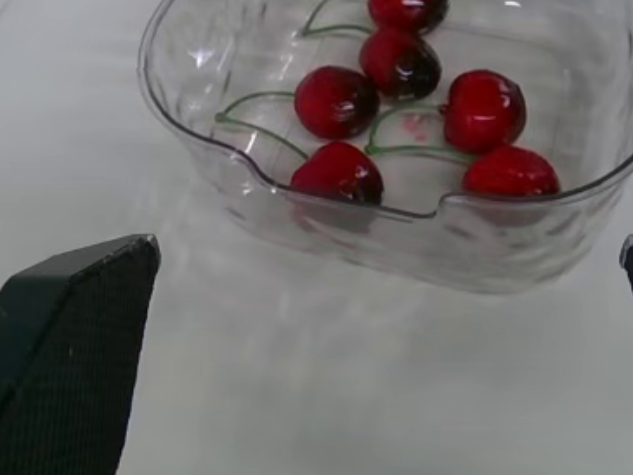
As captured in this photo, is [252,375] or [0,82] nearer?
[252,375]

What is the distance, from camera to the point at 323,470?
198mm

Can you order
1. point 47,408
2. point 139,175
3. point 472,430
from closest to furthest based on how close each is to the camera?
point 47,408 < point 472,430 < point 139,175

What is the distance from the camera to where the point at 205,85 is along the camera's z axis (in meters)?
0.275

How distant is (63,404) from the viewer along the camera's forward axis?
69mm

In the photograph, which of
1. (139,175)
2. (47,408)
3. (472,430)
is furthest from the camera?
(139,175)

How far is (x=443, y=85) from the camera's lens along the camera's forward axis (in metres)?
0.266

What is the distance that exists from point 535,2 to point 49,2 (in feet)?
0.733

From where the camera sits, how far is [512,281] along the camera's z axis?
21.4 centimetres

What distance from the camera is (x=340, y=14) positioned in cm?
29.1

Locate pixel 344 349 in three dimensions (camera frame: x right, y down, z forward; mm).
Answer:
(9, 35, 218)

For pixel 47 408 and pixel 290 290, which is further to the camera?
pixel 290 290

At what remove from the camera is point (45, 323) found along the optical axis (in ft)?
0.220

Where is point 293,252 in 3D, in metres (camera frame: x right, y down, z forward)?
(-0.008, 0.005, 0.236)

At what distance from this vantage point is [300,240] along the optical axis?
0.773 feet

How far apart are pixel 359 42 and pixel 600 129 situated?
0.104m

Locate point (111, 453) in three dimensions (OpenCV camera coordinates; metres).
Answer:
(-0.024, 0.025, 0.081)

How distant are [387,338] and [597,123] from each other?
4.39 inches

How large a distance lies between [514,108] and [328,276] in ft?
0.295

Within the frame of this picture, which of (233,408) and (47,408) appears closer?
(47,408)

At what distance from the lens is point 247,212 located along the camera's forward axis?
9.52 inches

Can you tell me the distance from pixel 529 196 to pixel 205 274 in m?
0.111

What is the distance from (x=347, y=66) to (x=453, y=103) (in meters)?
0.054
